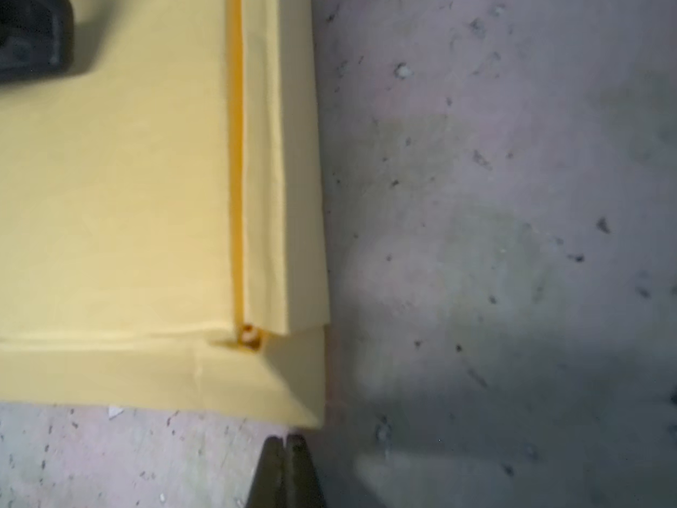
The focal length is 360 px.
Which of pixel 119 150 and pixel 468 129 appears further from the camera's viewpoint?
pixel 468 129

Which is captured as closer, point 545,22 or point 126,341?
point 126,341

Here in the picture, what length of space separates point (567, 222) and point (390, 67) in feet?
0.188

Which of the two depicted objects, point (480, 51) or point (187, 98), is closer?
point (187, 98)

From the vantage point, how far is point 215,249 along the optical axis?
2.60 inches

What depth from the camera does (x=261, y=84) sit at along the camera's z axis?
7.4 centimetres

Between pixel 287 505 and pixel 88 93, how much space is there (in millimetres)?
96

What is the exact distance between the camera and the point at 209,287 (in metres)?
0.065

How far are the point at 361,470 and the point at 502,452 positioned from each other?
33mm

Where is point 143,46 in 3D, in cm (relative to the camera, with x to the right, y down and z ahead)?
(-4.4, -4.4, 7.6)

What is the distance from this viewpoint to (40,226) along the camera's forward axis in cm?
7.8

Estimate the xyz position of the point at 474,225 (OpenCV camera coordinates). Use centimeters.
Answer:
(3.2, -0.7, 9.6)

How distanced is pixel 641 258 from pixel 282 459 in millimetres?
87

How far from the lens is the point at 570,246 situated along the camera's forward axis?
0.091 metres

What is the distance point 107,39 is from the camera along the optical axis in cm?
7.9

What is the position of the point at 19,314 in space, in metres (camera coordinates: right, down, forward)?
(-0.076, 0.014, 0.076)

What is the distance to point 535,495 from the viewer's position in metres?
0.088

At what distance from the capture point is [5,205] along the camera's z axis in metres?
0.082

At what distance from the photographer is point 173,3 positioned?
0.076 metres

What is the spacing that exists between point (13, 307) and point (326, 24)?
0.369 feet

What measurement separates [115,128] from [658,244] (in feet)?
0.391
